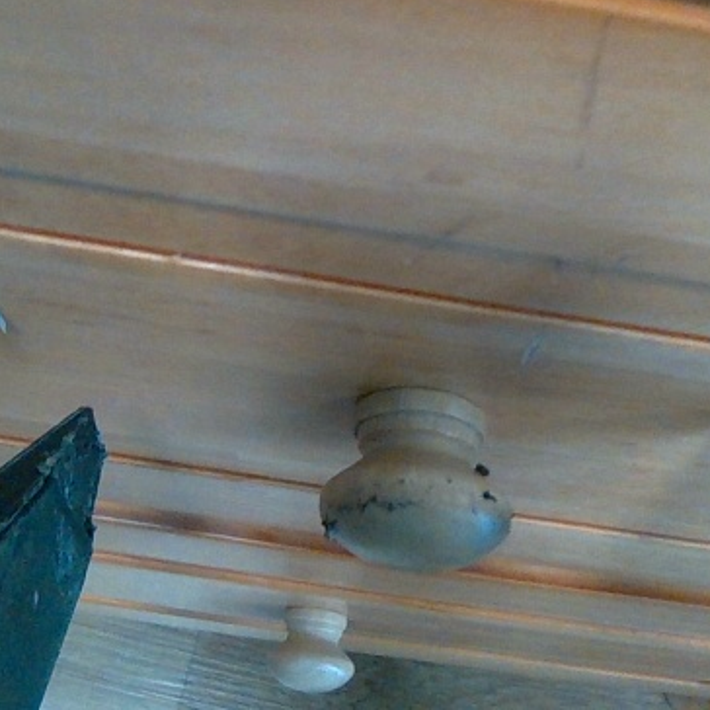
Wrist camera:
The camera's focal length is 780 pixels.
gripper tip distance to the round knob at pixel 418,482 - 1.0 cm
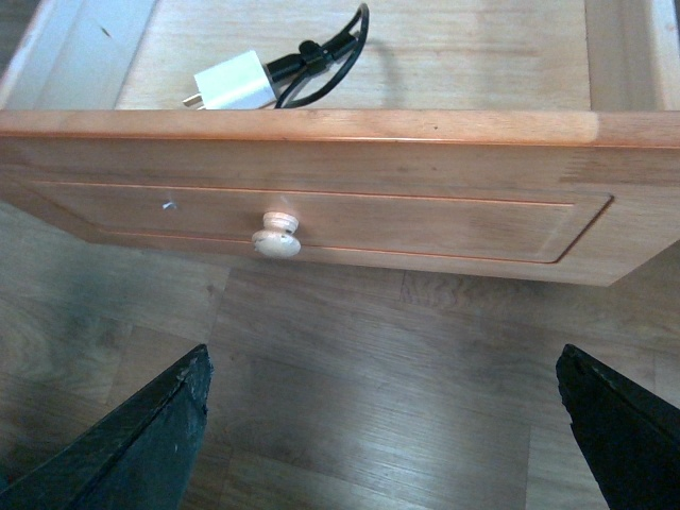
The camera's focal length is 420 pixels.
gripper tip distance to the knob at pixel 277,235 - 11.9 cm
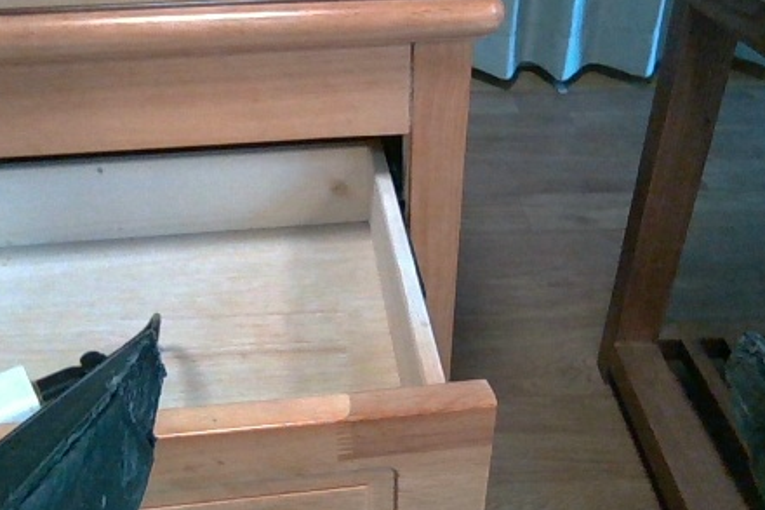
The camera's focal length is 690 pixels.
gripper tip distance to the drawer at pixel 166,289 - 40.5 cm
